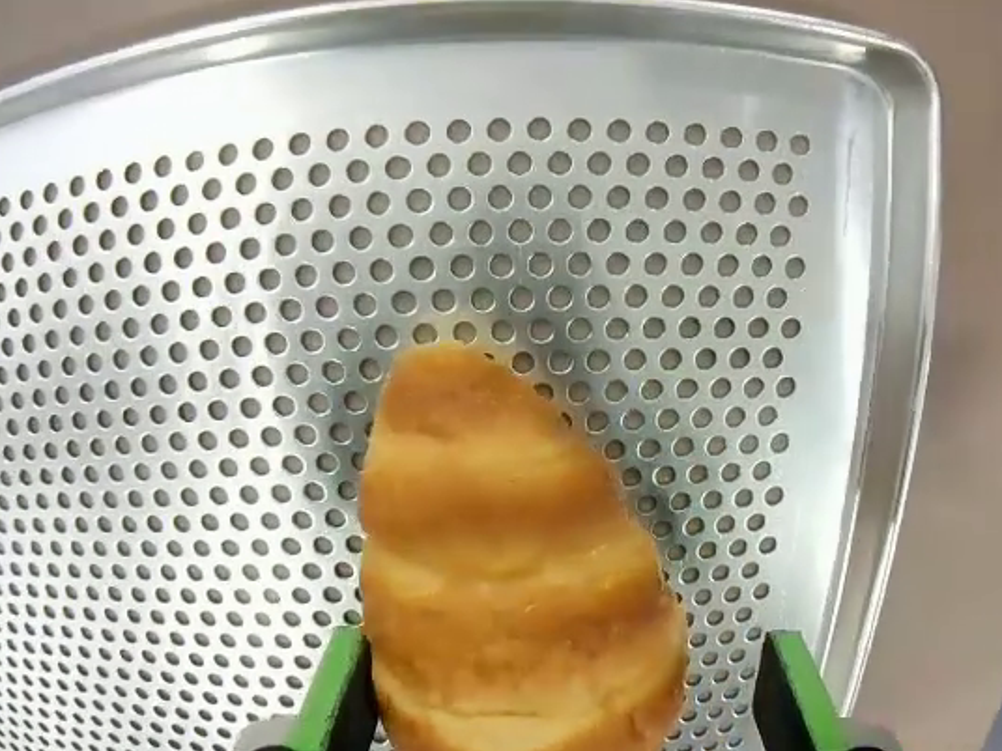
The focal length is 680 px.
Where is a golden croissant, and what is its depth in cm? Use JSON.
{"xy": [518, 589], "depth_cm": 11.4}
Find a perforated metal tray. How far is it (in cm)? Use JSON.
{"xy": [808, 271], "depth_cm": 14.2}
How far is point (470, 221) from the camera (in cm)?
13.1
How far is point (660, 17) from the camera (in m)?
0.113
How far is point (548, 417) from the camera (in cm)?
11.8
